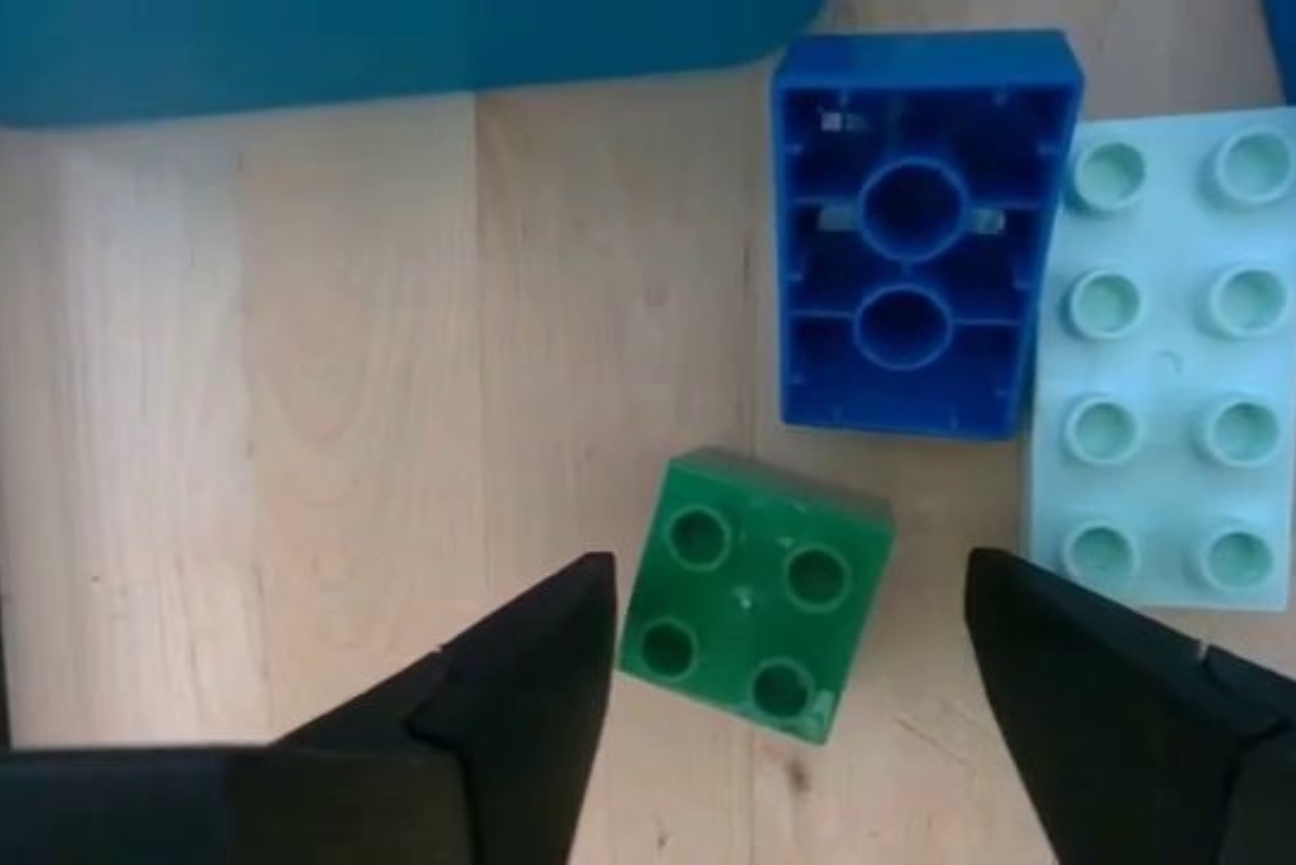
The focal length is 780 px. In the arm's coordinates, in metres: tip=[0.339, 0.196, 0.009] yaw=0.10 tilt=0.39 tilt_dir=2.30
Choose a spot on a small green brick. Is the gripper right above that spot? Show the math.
Small green brick: at (752, 596)
Spot straight below the gripper: (786, 575)
Offset right in the image ~ -0.003 m
Offset up in the image ~ -0.002 m
Image right, in the arm's axes = (cos(yaw), sin(yaw)) = (cos(0.10), sin(0.10)) = (0.995, 0.100)
Image up, in the arm's axes = (-sin(yaw), cos(yaw)) = (-0.100, 0.995)
Move = offset right * image right + offset up * image up = -0.003 * (0.995, 0.100) + (-0.002) * (-0.100, 0.995) = (-0.003, -0.002) m
Target = tip + move = (0.339, 0.196) + (-0.003, -0.002) = (0.336, 0.194) m
Distance to move = sqrt((-0.003)**2 + (-0.002)**2) = 0.004 m
Lined up (within 0.02 m)? 0.004 < 0.02, so yes
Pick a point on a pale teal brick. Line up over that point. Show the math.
Pale teal brick: at (1171, 360)
Spot straight below the gripper: (786, 575)
Offset right in the image ~ 0.049 m
Offset up in the image ~ 0.029 m
Image right, in the arm's axes = (cos(yaw), sin(yaw)) = (cos(0.10), sin(0.10)) = (0.995, 0.100)
Image up, in the arm's axes = (-sin(yaw), cos(yaw)) = (-0.100, 0.995)
Move = offset right * image right + offset up * image up = 0.049 * (0.995, 0.100) + 0.029 * (-0.100, 0.995) = (0.046, 0.034) m
Target = tip + move = (0.339, 0.196) + (0.046, 0.034) = (0.385, 0.230) m
Distance to move = sqrt(0.046**2 + 0.034**2) = 0.057 m
Lined up to begin with (within 0.02 m)? 0.057 >= 0.02, so no
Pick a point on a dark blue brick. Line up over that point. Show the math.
Dark blue brick: at (926, 232)
Spot straight below the gripper: (786, 575)
Offset right in the image ~ 0.020 m
Offset up in the image ~ 0.044 m
Image right, in the arm's axes = (cos(yaw), sin(yaw)) = (cos(0.10), sin(0.10)) = (0.995, 0.100)
Image up, in the arm's axes = (-sin(yaw), cos(yaw)) = (-0.100, 0.995)
Move = offset right * image right + offset up * image up = 0.020 * (0.995, 0.100) + 0.044 * (-0.100, 0.995) = (0.015, 0.046) m
Target = tip + move = (0.339, 0.196) + (0.015, 0.046) = (0.354, 0.242) m
Distance to move = sqrt(0.015**2 + 0.046**2) = 0.048 m
Lined up to begin with (within 0.02 m)? 0.048 >= 0.02, so no
